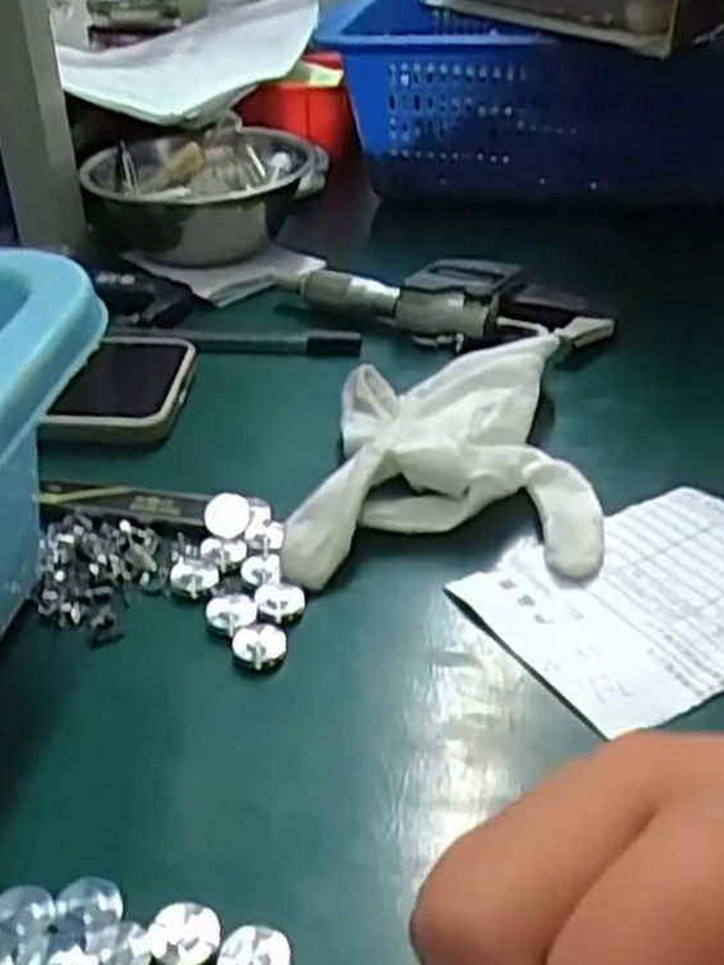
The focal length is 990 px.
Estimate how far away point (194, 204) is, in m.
0.529
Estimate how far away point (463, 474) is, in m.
0.337
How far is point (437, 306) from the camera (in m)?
0.438
